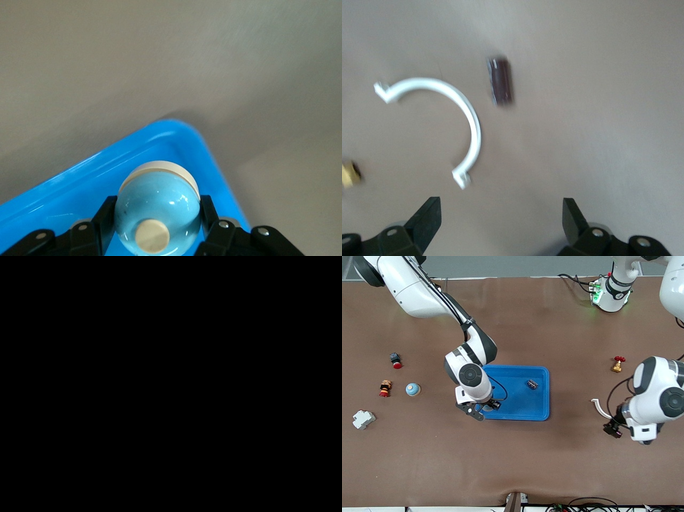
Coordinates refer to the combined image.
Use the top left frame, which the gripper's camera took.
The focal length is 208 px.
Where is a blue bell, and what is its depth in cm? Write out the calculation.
Pixel: (157, 205)
Endpoints: (115, 208), (200, 208)
Apparent size = 200 - 115 = 85 px
True size: about 5.3 cm
Depth = focal length * true size / apparent size = 208 * 5.3 / 85 = 13.0 cm
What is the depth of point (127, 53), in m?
0.208
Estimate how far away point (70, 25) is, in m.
0.204
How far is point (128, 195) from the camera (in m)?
0.127
